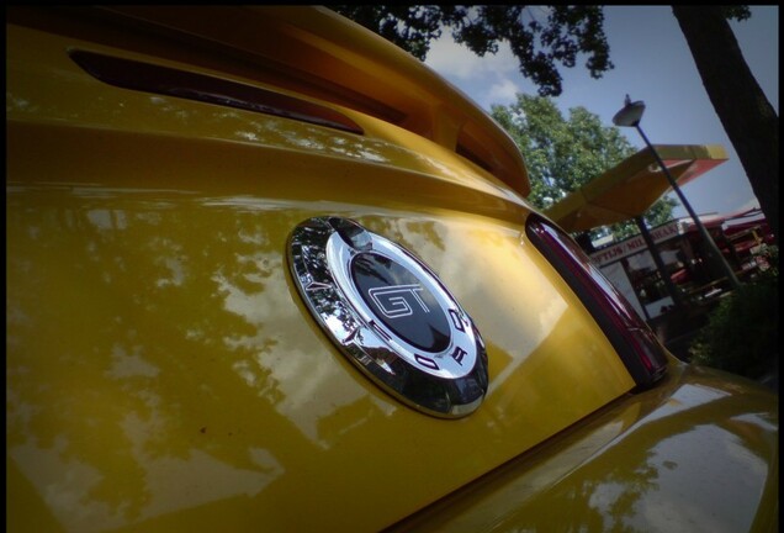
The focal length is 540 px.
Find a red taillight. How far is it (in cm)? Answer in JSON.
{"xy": [602, 302], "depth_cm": 59.8}
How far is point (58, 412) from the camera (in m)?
0.383
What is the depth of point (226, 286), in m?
0.436
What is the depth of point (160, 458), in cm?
39.0
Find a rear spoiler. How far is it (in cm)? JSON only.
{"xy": [329, 72], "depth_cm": 56.6}
